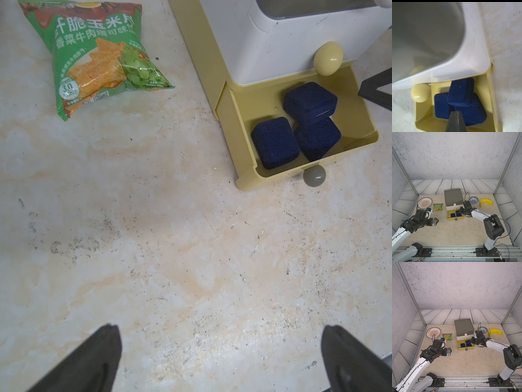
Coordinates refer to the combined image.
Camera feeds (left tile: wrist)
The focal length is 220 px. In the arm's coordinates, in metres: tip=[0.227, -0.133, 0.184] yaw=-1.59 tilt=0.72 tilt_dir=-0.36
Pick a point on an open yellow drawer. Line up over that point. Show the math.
Open yellow drawer: at (235, 135)
Where the gripper would land: (173, 283)
Error right in the picture ≈ 0.065 m
Error up in the picture ≈ 0.162 m
Picture right, in the arm's axes = (cos(yaw), sin(yaw)) = (cos(-1.59), sin(-1.59)) = (-0.019, -1.000)
Picture up, in the arm's axes = (-sin(yaw), cos(yaw)) = (1.000, -0.019)
Move = error right × picture right + error up × picture up = 0.065 × (-0.019, -1.000) + 0.162 × (1.000, -0.019) = (0.161, -0.068) m
New position = tip + move = (0.227, -0.133) + (0.161, -0.068) = (0.388, -0.201) m
Length of the move = √(0.161² + (-0.068)²) = 0.175 m
Lined up before moving (within 0.02 m)? 0.175 ≥ 0.02, so no
